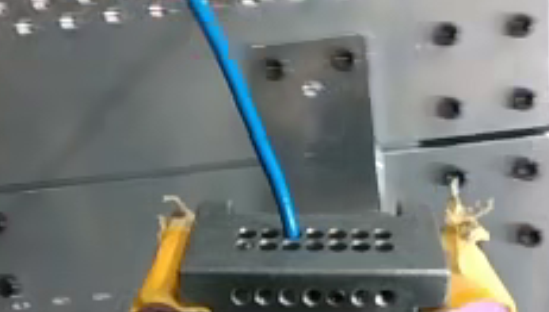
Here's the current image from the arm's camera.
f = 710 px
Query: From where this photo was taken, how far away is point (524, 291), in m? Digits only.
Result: 0.314
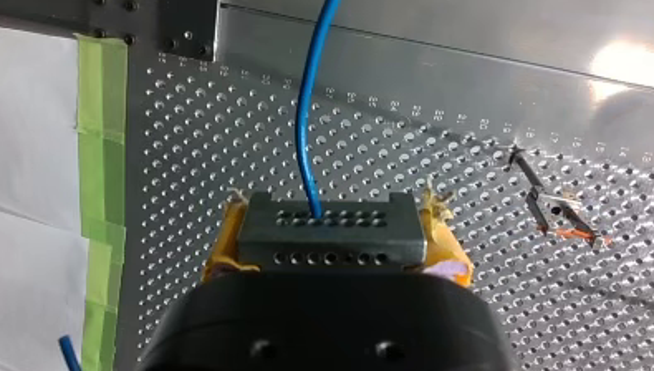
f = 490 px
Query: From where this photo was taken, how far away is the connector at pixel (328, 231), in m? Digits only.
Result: 0.114
